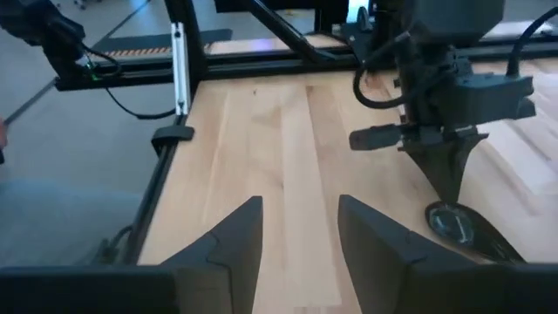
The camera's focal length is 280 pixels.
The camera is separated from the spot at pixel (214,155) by 15.1 inches.
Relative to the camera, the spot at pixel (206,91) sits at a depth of 19.9 inches.
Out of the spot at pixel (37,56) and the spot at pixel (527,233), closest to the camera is the spot at pixel (527,233).
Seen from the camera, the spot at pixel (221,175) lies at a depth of 14.0 inches.
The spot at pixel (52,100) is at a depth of 83.6 inches.
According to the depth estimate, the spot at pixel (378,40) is 20.2 inches from the camera.
